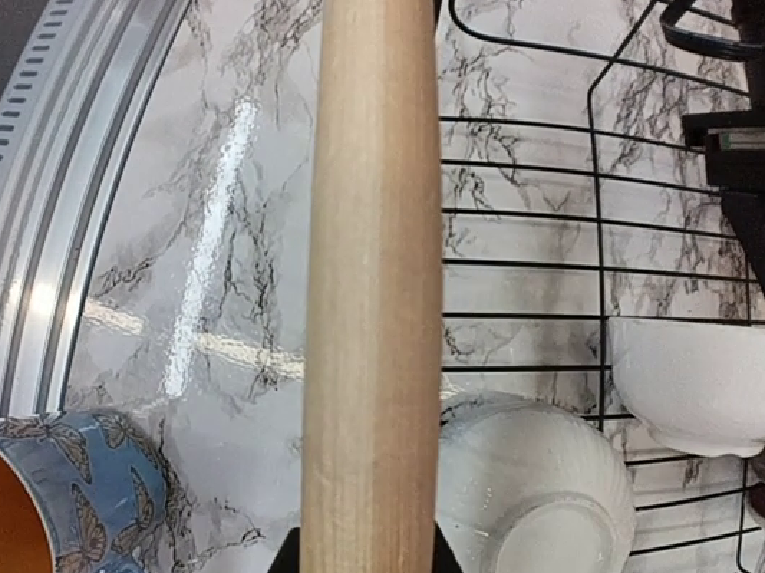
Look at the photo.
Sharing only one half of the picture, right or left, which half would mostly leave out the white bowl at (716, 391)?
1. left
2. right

1

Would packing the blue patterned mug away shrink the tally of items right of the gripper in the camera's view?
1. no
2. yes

1

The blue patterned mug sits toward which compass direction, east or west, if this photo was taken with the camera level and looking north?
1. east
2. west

2

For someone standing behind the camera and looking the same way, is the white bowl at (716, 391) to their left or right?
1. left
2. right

2

